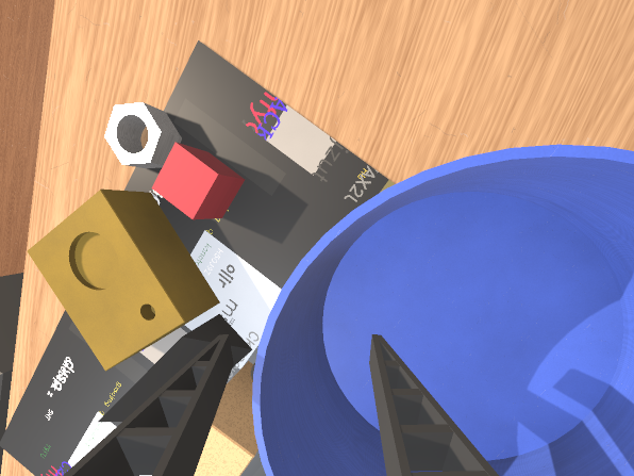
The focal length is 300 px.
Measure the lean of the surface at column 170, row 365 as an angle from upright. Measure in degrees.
41 degrees
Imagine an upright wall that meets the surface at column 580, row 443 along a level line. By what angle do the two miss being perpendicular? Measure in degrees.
85 degrees
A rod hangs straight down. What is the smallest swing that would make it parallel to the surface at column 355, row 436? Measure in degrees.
5 degrees
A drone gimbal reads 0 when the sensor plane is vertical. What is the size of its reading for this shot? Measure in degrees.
75 degrees
